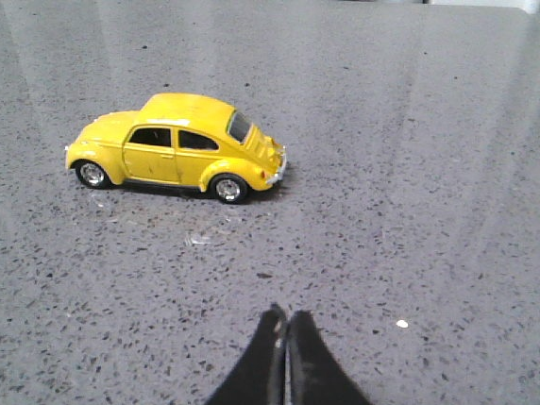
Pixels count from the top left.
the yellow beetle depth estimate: 221 mm
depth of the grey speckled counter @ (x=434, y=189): 248 mm
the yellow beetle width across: 48 mm
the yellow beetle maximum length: 106 mm
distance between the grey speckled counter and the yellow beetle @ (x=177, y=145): 135 mm
